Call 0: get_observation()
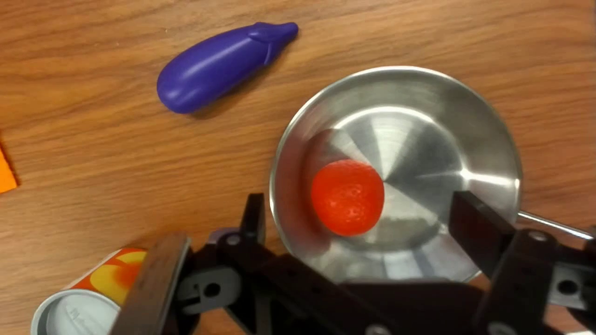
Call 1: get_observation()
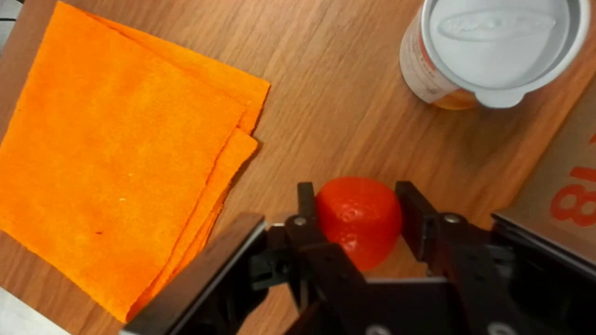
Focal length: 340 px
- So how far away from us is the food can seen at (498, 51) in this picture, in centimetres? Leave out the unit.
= 14.6
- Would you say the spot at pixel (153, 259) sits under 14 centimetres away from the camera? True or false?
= False.
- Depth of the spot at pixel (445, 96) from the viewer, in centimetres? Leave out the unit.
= 17.0
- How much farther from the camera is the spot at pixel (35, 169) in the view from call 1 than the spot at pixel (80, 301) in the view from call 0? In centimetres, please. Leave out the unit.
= 2.9
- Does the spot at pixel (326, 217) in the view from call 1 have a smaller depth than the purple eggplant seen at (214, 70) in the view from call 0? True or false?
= True.
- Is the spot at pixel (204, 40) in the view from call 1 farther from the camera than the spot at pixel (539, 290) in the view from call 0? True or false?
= True.
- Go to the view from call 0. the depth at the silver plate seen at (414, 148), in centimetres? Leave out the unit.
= 21.7
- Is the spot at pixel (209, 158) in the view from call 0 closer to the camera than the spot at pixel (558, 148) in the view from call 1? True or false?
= False.
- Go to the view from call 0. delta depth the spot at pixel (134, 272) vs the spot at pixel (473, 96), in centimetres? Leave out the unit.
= 2.9
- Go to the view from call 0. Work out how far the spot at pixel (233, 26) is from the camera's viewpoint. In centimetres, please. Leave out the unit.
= 21.2
